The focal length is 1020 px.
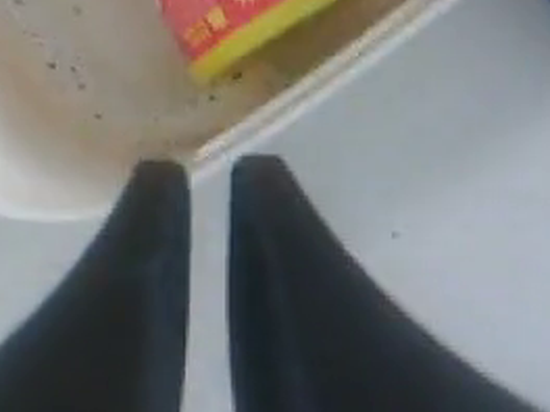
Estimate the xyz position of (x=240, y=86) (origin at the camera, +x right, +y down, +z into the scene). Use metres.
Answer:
(-0.012, -0.041, 0.354)

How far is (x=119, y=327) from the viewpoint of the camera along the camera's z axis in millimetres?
87

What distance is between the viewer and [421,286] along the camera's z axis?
14.63 inches

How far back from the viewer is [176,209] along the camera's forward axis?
116mm

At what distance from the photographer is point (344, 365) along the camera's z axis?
8.4 centimetres

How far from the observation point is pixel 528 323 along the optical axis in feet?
1.221

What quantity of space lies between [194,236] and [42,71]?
26.0 centimetres

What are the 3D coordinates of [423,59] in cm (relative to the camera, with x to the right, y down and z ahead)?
(5.4, -5.3, 37.1)

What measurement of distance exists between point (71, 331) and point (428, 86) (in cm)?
29.8

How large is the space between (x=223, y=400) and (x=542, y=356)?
0.292 m

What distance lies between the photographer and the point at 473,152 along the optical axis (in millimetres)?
371

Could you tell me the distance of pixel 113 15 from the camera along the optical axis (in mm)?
361

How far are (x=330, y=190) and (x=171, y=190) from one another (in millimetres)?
255

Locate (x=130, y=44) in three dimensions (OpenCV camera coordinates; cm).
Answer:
(-5.2, -5.7, 36.1)

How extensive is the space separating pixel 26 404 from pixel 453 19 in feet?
1.045

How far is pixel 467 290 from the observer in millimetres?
372

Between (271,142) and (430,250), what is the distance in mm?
67

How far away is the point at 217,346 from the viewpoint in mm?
103
